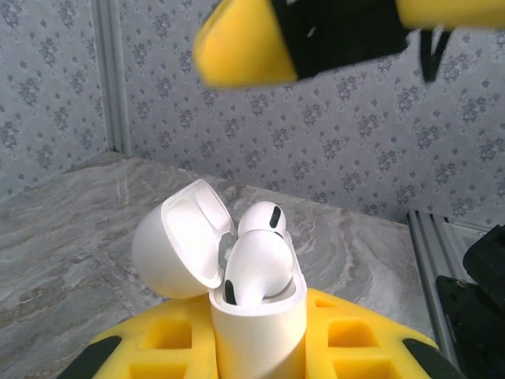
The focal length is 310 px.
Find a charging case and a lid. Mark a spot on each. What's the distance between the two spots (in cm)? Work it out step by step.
Charging case: at (260, 339), depth ≈ 6.3 cm
Lid: at (177, 237), depth ≈ 7.1 cm
Gap across the image ≈ 2.7 cm
Depth gap = 7.1 - 6.3 = 0.8 cm
Straight-line distance = √(gap across the image² + depth gap²) = √(2.7² + 0.8²) = 2.8 cm
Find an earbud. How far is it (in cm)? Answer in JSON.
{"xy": [260, 264], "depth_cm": 6.9}
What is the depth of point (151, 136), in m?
0.800
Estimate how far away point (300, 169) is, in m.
0.723
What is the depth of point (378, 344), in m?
0.068
